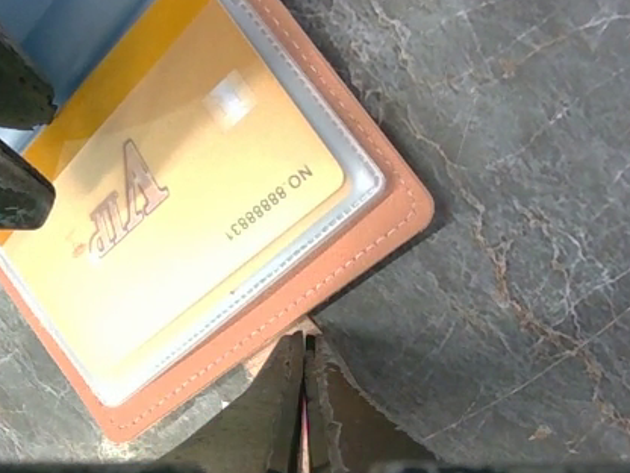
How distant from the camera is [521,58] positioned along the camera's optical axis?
128mm

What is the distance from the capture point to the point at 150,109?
14.6 cm

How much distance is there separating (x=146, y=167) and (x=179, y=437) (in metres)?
0.071

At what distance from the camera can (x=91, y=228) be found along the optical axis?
15.5 centimetres

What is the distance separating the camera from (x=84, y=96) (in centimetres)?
15.0

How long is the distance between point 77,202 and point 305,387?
7.7 centimetres

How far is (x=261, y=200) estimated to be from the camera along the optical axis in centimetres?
14.3

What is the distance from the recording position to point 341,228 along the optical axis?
5.54 inches

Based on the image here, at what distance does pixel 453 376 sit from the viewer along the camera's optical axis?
0.477 ft

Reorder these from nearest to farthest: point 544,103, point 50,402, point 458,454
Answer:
1. point 544,103
2. point 458,454
3. point 50,402

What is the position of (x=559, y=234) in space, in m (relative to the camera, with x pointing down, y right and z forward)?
(0.000, 0.049, 0.132)

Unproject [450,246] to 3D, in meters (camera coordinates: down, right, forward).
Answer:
(0.002, 0.029, 0.140)

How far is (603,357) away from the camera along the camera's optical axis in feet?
0.443

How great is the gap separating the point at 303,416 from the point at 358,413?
0.015 metres

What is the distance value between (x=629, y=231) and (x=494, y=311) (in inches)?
1.22

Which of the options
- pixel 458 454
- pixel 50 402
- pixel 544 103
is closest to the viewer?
pixel 544 103

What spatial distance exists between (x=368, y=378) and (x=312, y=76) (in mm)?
69

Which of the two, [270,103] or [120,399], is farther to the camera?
[120,399]

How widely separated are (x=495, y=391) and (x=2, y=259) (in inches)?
4.93

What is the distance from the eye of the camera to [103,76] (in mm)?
148

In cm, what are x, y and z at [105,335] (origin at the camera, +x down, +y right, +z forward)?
(2.5, -5.2, 16.0)

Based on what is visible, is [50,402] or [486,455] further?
[50,402]
